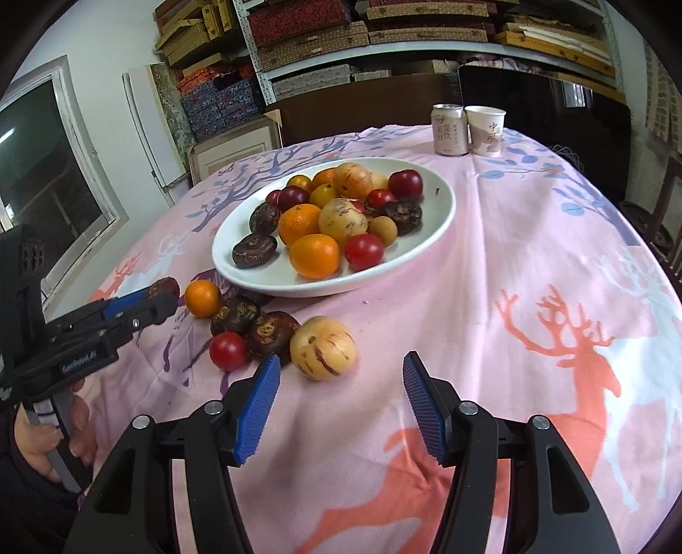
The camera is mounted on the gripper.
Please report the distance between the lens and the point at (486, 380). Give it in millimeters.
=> Around 132 mm.
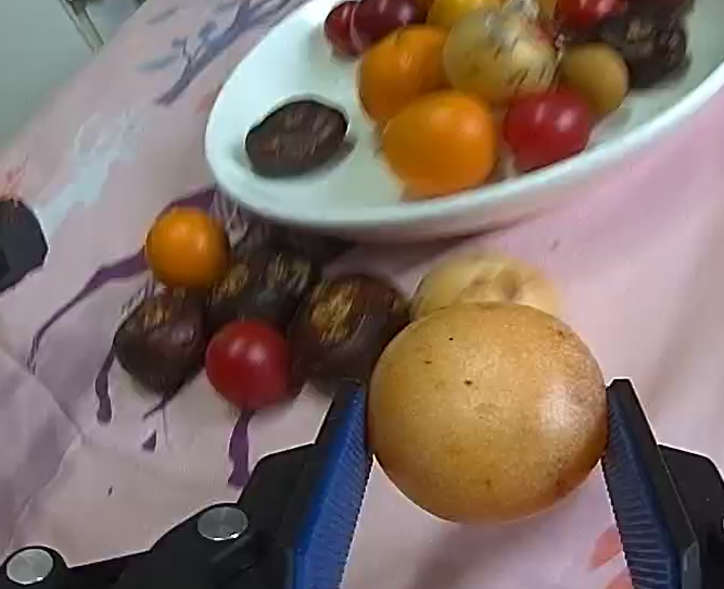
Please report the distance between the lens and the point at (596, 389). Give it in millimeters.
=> Around 111 mm.
